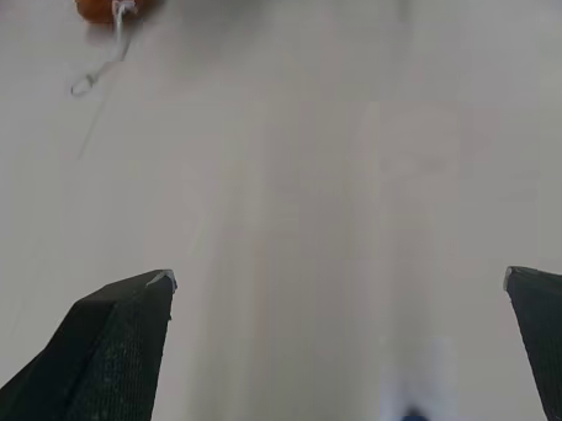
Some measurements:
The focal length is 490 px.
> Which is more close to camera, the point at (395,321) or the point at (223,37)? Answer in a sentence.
The point at (395,321) is nearer the lens.
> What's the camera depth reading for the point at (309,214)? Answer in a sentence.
Its depth is about 25.6 centimetres.
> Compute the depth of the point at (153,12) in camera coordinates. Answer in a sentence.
It's roughly 39.5 centimetres from the lens.
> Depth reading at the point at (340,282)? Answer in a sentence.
It's 23.1 centimetres away.
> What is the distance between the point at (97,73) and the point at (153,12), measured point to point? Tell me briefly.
7.0 centimetres or so.
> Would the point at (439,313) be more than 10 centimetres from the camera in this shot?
yep
